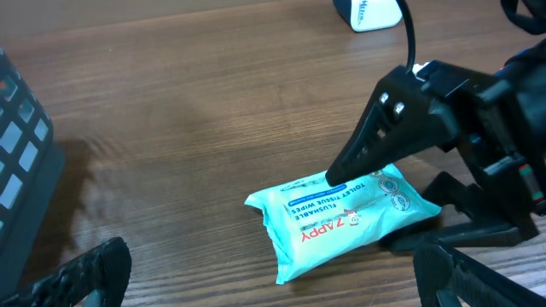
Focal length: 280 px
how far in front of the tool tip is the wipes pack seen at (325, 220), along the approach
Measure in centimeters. 8.8 cm
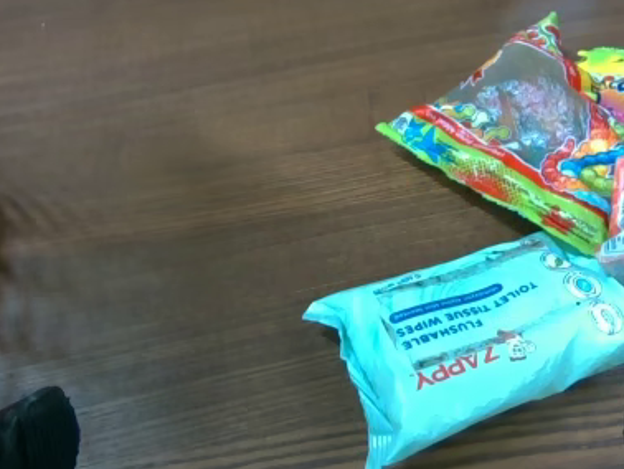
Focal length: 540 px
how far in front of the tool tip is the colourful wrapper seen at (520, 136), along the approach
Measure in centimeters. 20.8 cm
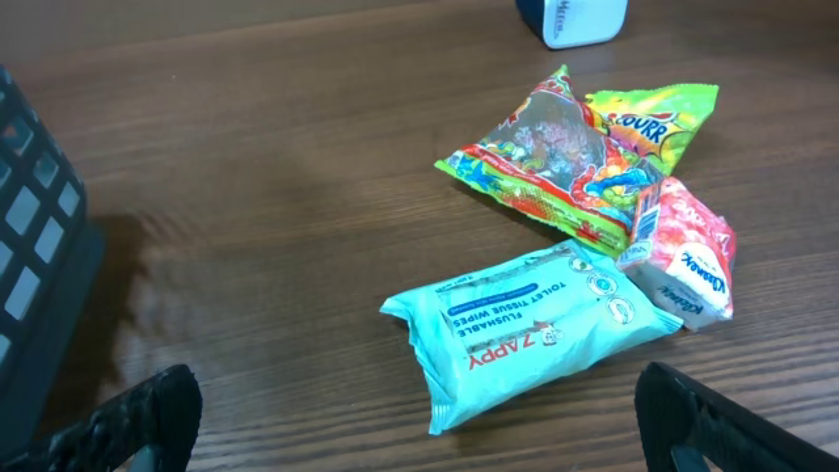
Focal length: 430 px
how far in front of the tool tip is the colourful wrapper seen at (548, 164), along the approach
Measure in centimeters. 21.0 cm
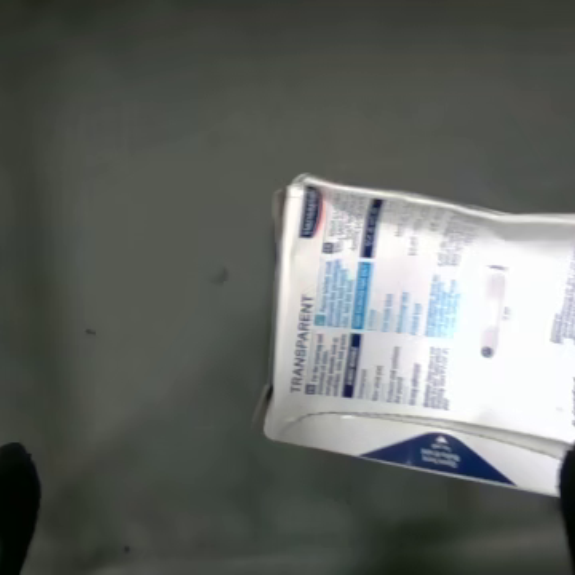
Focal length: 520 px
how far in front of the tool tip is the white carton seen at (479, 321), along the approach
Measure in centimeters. 7.2 cm
